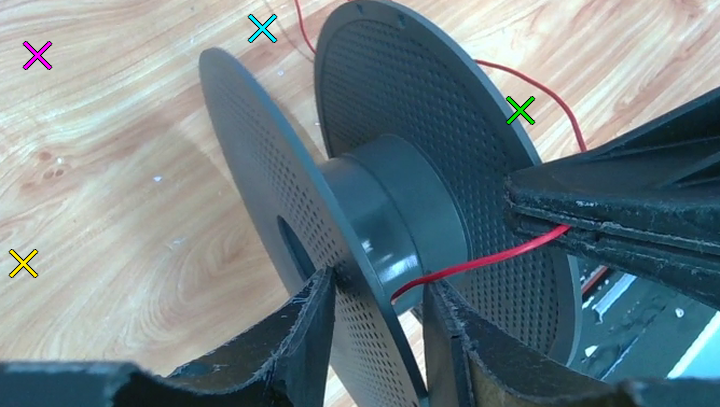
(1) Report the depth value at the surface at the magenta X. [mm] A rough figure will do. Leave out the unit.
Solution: 272
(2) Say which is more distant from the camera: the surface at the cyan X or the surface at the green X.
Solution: surface at the green X
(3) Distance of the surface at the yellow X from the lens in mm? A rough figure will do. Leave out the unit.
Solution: 264
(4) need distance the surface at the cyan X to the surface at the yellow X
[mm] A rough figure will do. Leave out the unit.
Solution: 199
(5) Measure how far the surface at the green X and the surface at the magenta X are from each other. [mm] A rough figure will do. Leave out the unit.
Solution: 329
